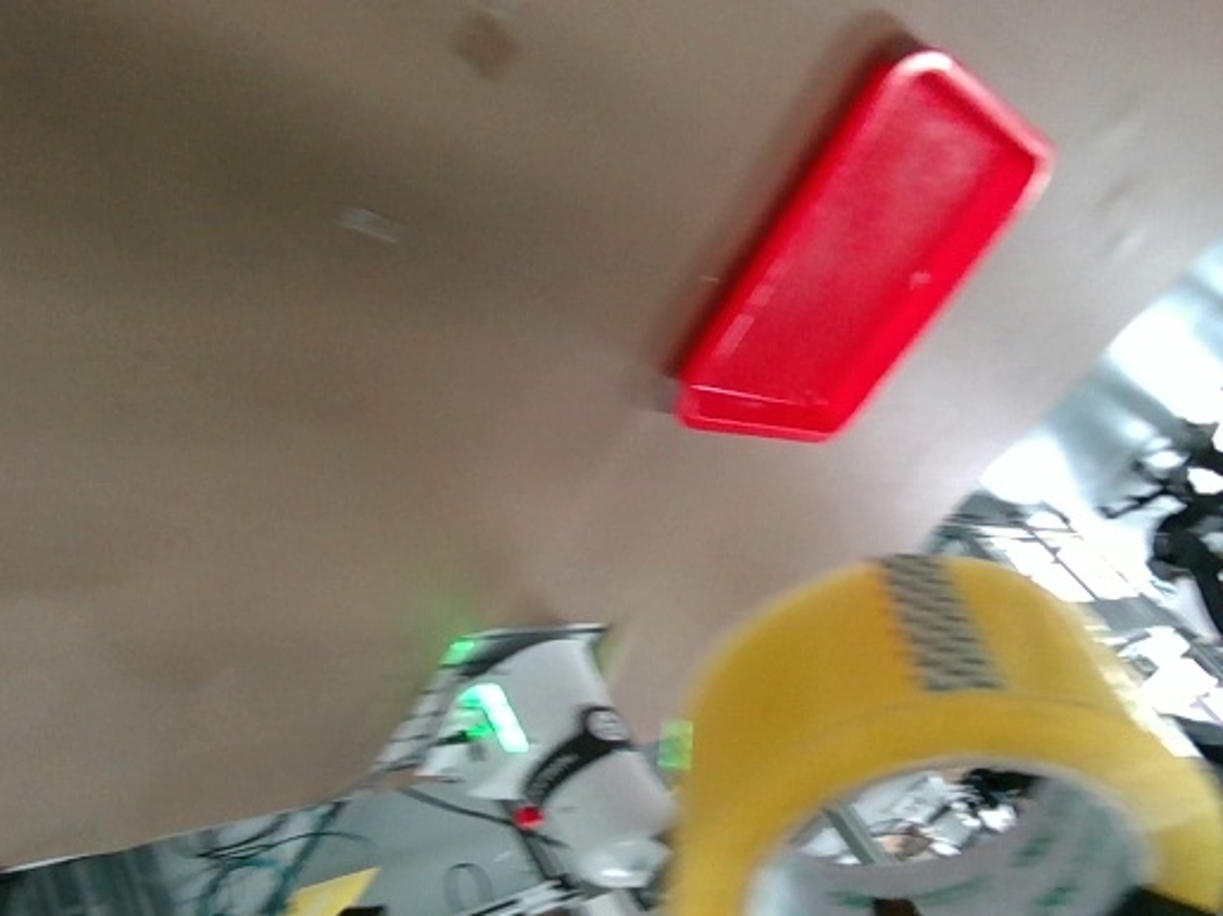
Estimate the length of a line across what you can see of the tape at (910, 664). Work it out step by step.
Actual span ≈ 14.0 cm
Opposite edges: (675, 860), (1195, 756)
Span in pixels = sqrt((1195 - 675)^2 + (860 - 756)^2) = 530 px
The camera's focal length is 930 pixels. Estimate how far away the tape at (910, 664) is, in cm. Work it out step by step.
Distance from the camera = focal length * actual span / span in pixels = 930 * 14.0 / 530 = 24.6 cm
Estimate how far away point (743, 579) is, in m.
1.19
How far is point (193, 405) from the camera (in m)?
0.53
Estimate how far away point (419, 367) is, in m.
0.61
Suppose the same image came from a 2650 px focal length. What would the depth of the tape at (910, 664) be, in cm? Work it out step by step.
Distance from the camera = focal length * actual span / span in pixels = 2650 * 14.0 / 530 = 70.0 cm
